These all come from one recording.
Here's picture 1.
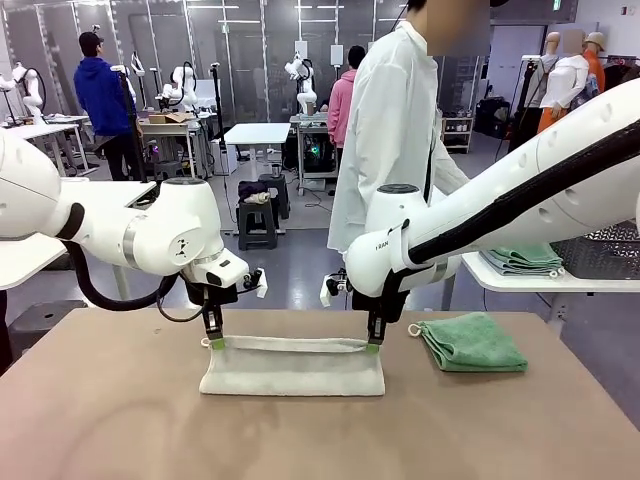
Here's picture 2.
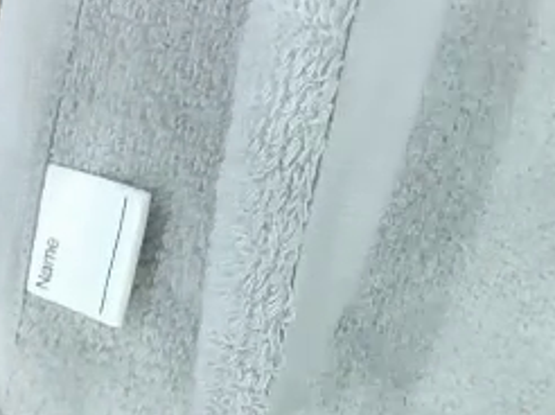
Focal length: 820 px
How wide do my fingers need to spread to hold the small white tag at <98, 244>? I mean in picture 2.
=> around 24 millimetres
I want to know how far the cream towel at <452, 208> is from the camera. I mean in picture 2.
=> around 177 millimetres
